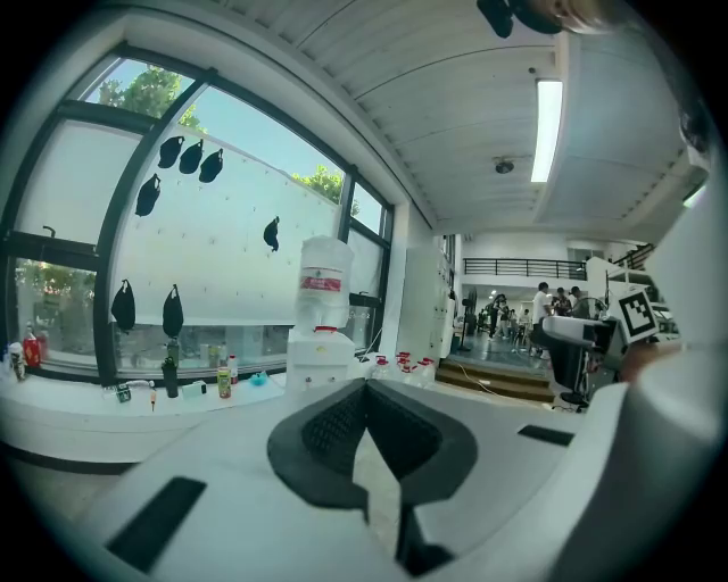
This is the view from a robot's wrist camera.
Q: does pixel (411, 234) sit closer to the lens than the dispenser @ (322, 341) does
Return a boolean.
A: false
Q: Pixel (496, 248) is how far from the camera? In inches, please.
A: 237.3 in
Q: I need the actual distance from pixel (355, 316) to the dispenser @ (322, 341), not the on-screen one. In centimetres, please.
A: 138.9 cm
